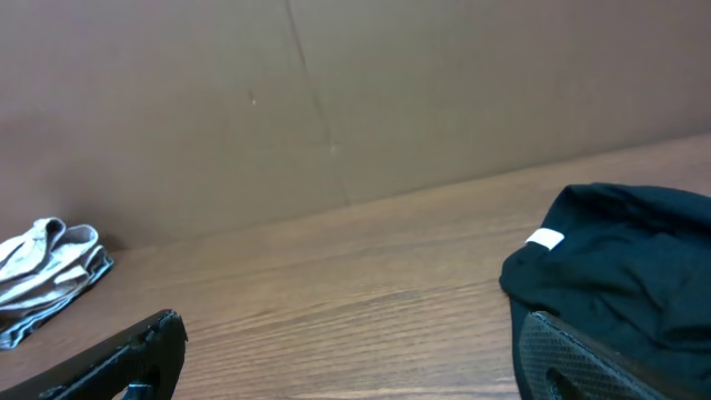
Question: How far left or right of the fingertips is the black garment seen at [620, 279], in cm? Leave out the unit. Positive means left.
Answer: -22.0

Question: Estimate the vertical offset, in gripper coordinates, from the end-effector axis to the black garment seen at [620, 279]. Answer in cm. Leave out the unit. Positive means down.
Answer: 11.2

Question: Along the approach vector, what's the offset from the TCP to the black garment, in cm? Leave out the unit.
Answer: 17.0

